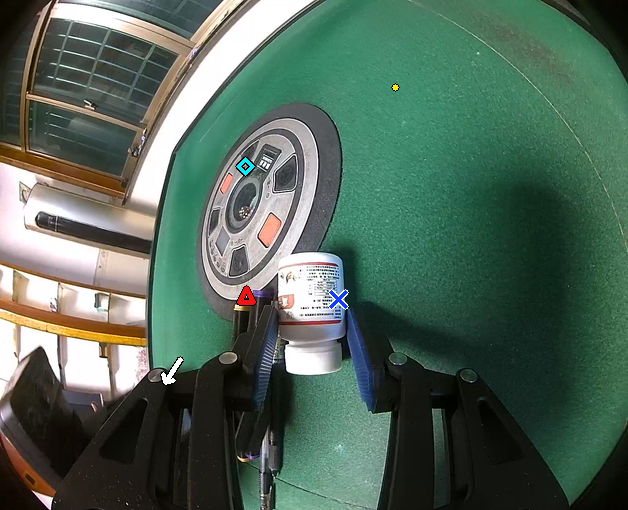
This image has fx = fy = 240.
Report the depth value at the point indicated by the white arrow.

0.061 metres, roughly.

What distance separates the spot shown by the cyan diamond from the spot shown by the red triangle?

Close to 0.149 metres.

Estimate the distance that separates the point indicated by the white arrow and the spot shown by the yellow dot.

They're about 0.222 metres apart.

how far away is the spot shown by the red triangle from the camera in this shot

I'd estimate 0.206 metres.

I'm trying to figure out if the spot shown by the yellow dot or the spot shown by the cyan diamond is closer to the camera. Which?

The spot shown by the yellow dot is nearer the lens.

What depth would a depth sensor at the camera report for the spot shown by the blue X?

Depth: 0.119 metres.

